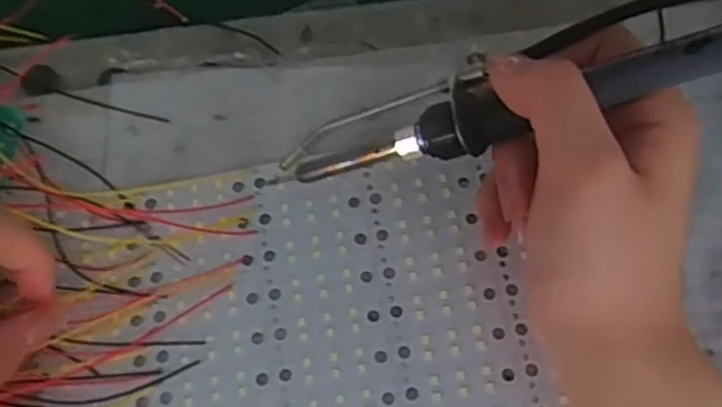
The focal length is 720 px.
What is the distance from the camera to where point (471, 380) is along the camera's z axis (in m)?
0.270

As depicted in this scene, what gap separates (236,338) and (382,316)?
0.058 meters

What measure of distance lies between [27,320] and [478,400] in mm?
167

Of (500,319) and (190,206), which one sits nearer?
(500,319)

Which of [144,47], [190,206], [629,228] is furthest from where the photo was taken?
[144,47]

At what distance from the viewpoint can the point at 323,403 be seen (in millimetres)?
273

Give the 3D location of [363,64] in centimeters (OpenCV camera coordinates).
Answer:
(0.1, -6.1, 32.2)

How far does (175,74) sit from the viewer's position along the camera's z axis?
32.8 cm

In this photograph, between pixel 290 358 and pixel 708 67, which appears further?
pixel 290 358

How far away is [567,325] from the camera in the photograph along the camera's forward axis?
0.218 m

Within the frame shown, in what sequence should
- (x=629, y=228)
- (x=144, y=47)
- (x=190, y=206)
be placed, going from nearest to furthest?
(x=629, y=228)
(x=190, y=206)
(x=144, y=47)

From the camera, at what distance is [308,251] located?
0.294 meters

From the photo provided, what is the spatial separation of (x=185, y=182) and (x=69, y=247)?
0.053m

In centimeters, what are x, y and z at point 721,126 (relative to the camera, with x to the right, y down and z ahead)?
(15.1, -3.2, 29.6)

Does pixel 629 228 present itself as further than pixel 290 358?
No

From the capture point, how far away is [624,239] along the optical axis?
0.698 feet

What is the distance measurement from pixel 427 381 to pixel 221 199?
113mm

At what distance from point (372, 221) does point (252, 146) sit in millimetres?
62

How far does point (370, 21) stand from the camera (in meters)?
0.333

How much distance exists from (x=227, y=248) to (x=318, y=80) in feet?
0.274

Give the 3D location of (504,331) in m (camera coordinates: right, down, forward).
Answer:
(0.055, 0.050, 0.275)

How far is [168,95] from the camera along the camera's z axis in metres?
0.324

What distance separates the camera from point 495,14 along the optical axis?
1.069 feet
